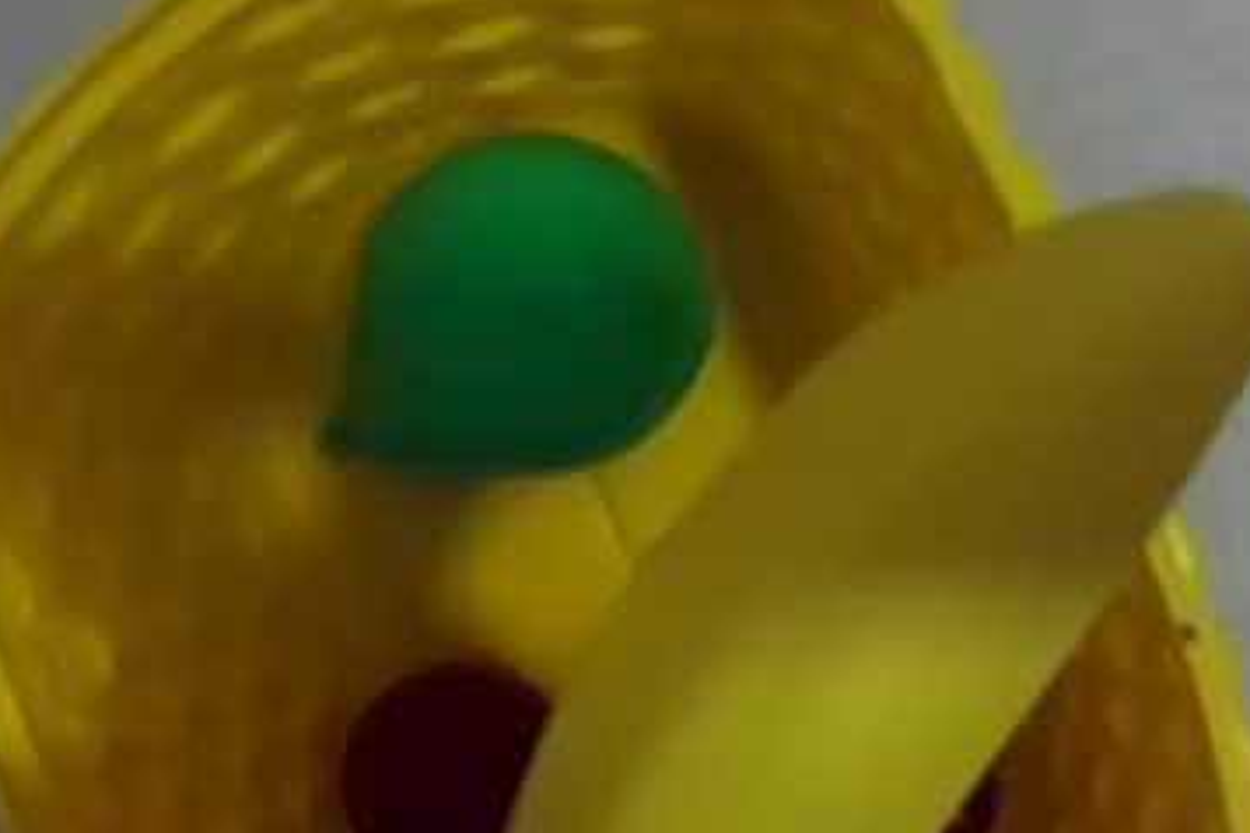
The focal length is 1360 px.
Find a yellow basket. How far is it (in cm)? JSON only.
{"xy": [173, 579], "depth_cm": 24.7}
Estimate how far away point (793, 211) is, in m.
0.249
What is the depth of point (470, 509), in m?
0.275
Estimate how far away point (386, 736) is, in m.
0.264
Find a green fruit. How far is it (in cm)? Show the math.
Pixel: (533, 323)
Edge pixels: (500, 470), (569, 137)
Size in pixels = √((569 - 500)² + (470 - 137)²) = 340 px
Actual size ≈ 6.1 cm
Depth = focal length × actual size / size in pixels = 1360 × 6.1 / 340 = 24.4 cm
